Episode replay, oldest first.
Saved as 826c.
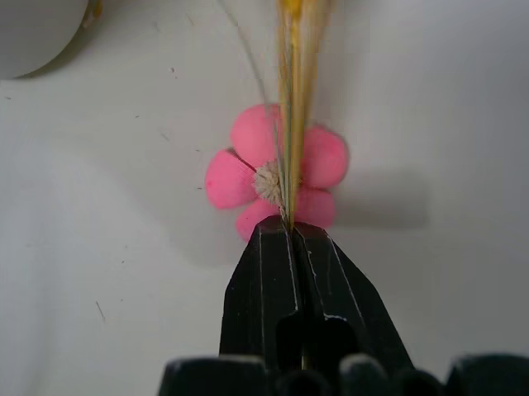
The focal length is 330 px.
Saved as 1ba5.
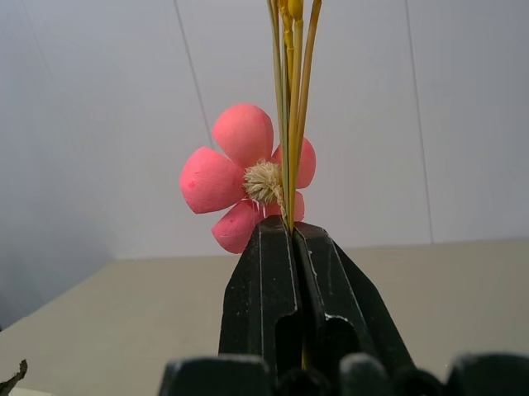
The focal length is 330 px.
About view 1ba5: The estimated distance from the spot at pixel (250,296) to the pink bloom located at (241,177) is 5.1 centimeters.
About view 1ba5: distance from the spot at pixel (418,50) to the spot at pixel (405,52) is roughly 1.7 centimeters
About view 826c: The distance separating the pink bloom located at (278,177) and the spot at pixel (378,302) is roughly 4.5 centimeters.
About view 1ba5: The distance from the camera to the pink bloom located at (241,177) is 10.6 centimeters.
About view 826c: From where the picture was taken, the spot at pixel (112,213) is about 12.1 centimeters away.
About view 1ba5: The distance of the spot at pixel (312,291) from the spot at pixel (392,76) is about 51.5 centimeters.
